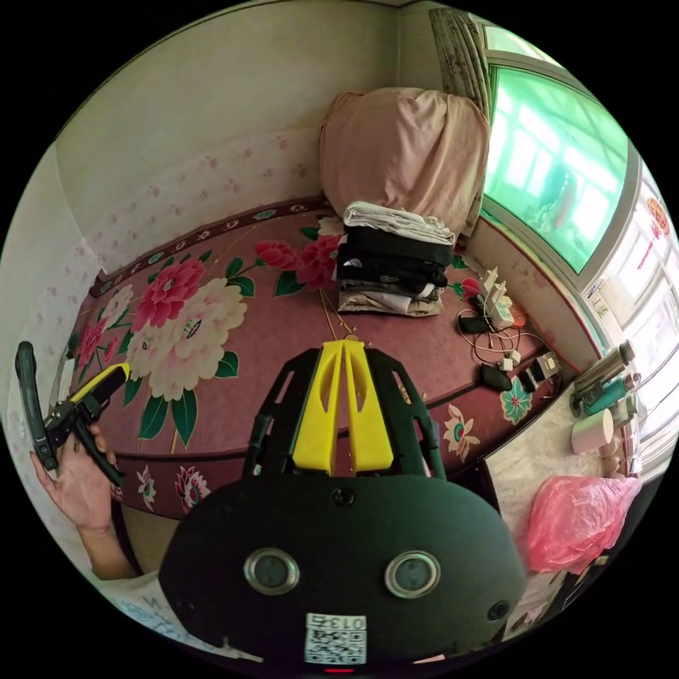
What's the distance from my viewpoint to the surface at (x=369, y=184)?
(A) 191.4 centimeters
(B) 97.5 centimeters

(B)

Give me the depth of the surface at (x=272, y=258).
(A) 456.7 centimeters
(B) 918.5 centimeters
(C) 227.1 centimeters
(D) 112.9 centimeters

(D)

Estimate how far from the lens the surface at (x=231, y=330) is.
(A) 157.0 centimeters
(B) 289.4 centimeters
(C) 85.2 centimeters

(C)

What depth would a depth sensor at the camera report for the surface at (x=339, y=224)?
(A) 90.5 centimeters
(B) 267.1 centimeters
(C) 129.8 centimeters
(D) 186.2 centimeters

(C)

Estimate how far from the lens the surface at (x=211, y=443) is.
(A) 35.7 centimeters
(B) 58.6 centimeters
(C) 13.2 centimeters
(D) 21.7 centimeters

(B)

What is the Euclidean distance between the surface at (x=313, y=180) and the surface at (x=369, y=184)?
(A) 42.9 centimeters
(B) 90.6 centimeters

(B)

Find the depth of the surface at (x=313, y=180).
(A) 288.9 centimeters
(B) 149.9 centimeters

(B)

